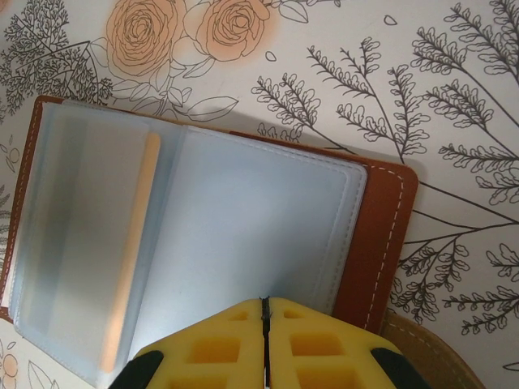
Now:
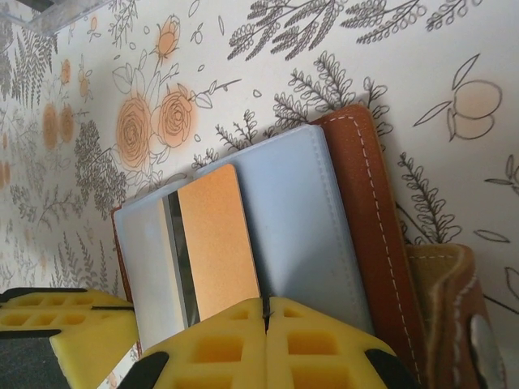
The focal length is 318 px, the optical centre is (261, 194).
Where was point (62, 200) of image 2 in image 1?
out of view
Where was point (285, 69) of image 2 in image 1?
[444, 0]
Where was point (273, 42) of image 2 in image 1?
out of view
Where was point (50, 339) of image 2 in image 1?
out of view
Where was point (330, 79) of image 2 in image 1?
[510, 25]
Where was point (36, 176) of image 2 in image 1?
out of view
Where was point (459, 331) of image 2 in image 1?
out of view
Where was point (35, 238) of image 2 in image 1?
out of view
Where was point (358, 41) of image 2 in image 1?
out of view
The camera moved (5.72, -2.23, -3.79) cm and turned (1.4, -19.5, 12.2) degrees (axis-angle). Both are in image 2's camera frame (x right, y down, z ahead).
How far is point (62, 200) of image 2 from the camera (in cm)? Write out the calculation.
In image 1: out of view, so can't triangulate
Depth by eye ~ 26.0 cm
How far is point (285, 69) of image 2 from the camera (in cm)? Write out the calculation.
In image 1: (444, 0)
Lens distortion: small
Without the rotation = (444, 0) rotated by (-1.4, 19.5, -12.2) degrees = (559, -100)
Parallax in x = 559 - 285 = 274 px
Pixels from centre = 559 - 261 = 298 px
Depth = (focal length * move right - pixels from centre * move ahead) / parallax = (318 * 5.72 - 298 * (-3.79)) / 274 = (1818.96 - (-1129.42)) / 274 = 2948.38 / 274 = 10.8 cm
